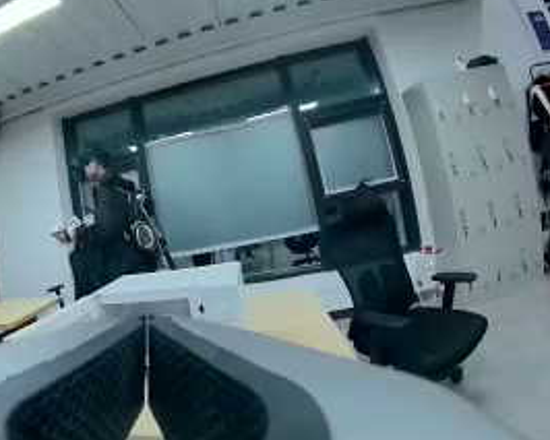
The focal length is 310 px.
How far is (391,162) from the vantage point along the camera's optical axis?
348.3cm

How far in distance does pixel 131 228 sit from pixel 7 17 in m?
1.55

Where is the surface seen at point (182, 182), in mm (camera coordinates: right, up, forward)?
(-972, 390, 3296)

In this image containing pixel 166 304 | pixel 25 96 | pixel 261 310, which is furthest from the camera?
pixel 25 96

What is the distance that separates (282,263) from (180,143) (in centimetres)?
169.1

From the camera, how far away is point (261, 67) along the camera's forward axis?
333.0 centimetres

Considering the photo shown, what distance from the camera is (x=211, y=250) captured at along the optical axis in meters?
3.38

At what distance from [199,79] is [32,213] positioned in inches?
99.30

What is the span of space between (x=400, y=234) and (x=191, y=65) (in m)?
2.81

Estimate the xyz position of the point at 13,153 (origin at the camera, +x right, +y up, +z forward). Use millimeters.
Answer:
(-2982, 706, 2731)

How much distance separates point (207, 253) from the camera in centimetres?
338.5

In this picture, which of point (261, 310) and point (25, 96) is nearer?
point (261, 310)

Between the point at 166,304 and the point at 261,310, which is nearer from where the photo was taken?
the point at 166,304

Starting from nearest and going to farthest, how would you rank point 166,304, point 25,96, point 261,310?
point 166,304
point 261,310
point 25,96

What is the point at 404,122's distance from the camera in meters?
3.21

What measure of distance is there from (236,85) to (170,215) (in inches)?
64.76

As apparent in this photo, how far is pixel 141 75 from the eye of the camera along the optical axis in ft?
9.08

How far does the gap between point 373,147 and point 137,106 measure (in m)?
2.65

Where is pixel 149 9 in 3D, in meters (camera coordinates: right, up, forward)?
(-0.931, 1.773, 2.120)

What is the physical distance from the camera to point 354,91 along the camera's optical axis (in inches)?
136.31

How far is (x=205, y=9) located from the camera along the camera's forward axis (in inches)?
94.91

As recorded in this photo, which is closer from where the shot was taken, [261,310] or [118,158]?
[261,310]

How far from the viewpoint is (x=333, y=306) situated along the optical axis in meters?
3.29
